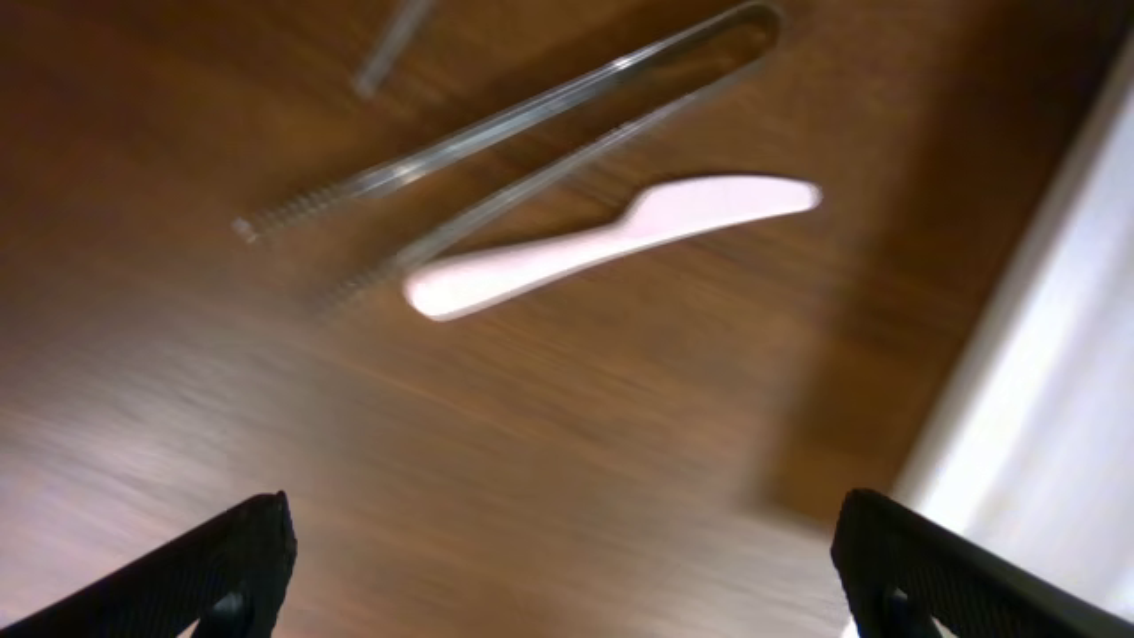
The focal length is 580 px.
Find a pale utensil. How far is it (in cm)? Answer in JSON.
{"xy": [466, 282], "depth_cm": 25.0}
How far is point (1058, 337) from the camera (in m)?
0.251
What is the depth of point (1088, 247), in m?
0.242
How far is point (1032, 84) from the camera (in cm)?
22.7
